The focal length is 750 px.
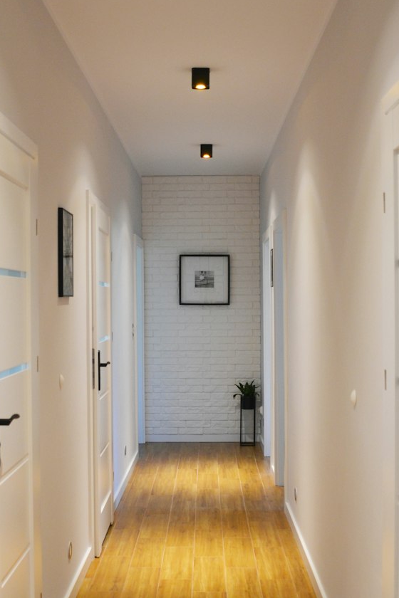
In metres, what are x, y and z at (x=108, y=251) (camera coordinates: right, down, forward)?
(-0.61, -0.32, 5.04)

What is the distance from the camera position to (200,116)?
5294 millimetres

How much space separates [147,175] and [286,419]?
142 inches

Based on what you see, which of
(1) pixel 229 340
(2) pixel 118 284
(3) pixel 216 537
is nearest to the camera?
(3) pixel 216 537

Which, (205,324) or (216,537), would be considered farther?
(205,324)

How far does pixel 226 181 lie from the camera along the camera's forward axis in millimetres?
7926

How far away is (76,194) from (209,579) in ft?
7.04

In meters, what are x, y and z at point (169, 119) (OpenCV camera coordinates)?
(-0.21, -1.29, 5.40)

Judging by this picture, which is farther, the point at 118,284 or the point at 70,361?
the point at 118,284

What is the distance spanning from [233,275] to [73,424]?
4.42m

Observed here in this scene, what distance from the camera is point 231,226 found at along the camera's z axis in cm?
794

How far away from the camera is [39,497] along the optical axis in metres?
2.92

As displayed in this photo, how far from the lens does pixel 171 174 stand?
309 inches

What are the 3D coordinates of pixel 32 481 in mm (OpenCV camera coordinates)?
(-628, 686, 2803)

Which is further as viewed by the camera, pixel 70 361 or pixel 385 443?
pixel 70 361

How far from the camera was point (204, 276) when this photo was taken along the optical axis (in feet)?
26.0

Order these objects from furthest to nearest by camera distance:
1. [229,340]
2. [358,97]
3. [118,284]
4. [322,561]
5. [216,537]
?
[229,340], [118,284], [216,537], [322,561], [358,97]

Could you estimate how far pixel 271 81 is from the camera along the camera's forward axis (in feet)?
14.6

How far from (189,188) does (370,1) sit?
552 centimetres

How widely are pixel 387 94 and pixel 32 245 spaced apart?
1.41 metres

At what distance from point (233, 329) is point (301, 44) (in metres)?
4.46

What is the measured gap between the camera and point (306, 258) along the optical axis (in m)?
4.11

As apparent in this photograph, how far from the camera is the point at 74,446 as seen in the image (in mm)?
3757
